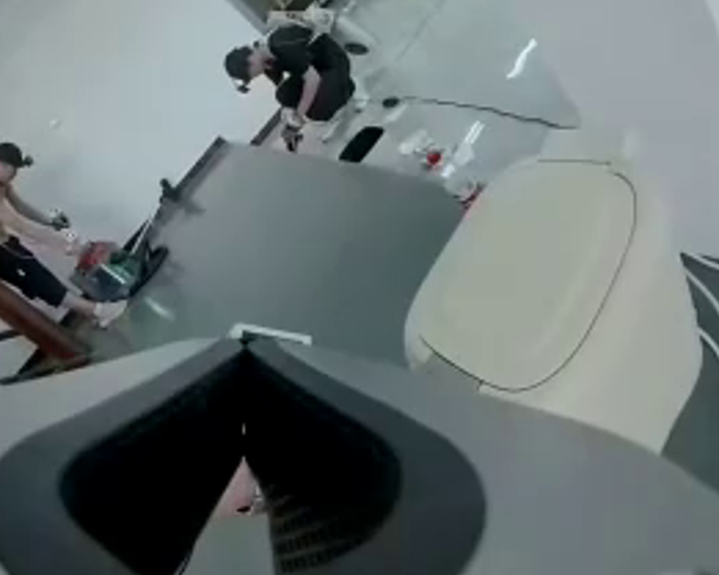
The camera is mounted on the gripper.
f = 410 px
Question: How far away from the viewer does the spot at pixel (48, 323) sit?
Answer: about 233.1 centimetres

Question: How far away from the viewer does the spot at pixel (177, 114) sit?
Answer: about 313.7 centimetres

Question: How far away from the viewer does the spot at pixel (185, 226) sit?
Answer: about 266.9 centimetres

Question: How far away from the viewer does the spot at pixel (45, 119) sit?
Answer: about 255.2 centimetres

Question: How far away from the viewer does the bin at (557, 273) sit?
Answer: about 39.2 centimetres

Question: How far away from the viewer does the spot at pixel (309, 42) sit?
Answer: about 215.6 centimetres

